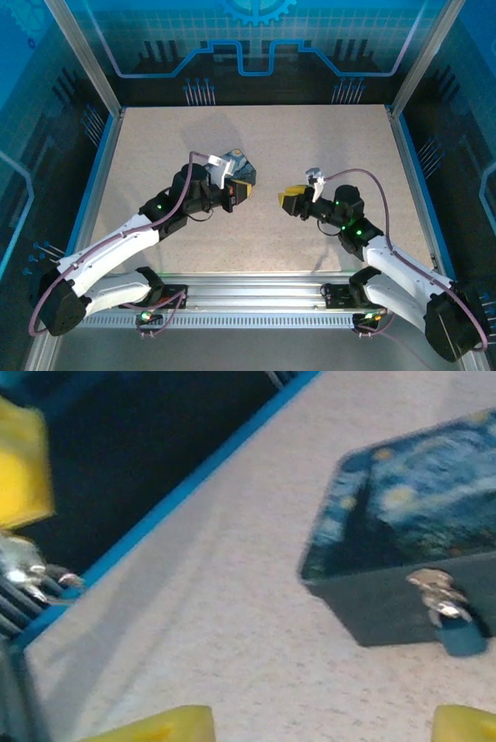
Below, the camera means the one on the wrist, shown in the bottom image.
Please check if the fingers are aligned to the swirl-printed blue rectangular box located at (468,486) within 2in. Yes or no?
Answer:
no
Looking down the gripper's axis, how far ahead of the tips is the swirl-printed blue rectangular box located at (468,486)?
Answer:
22.9cm
